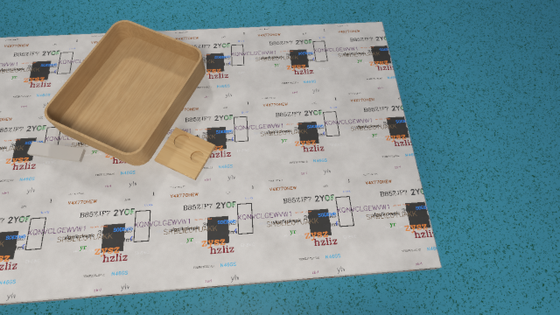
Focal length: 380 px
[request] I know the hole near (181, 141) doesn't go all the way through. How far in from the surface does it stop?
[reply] 0.5 cm
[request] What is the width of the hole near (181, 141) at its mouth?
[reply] 3.1 cm
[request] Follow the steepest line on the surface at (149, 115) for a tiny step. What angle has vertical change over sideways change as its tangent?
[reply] 0°
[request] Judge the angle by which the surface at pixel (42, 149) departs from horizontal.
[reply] 0°
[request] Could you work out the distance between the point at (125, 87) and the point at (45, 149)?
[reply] 18.9 cm
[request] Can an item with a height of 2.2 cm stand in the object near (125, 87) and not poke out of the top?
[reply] Yes
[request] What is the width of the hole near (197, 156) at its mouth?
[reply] 2.4 cm
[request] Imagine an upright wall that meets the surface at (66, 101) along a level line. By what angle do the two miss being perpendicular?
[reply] 89°
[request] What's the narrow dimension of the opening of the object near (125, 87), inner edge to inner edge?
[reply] 19.7 cm
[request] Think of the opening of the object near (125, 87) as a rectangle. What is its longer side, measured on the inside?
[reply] 25.2 cm
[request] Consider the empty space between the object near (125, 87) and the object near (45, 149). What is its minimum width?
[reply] 1.1 cm
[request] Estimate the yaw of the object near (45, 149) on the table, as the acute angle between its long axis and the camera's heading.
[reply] 86°
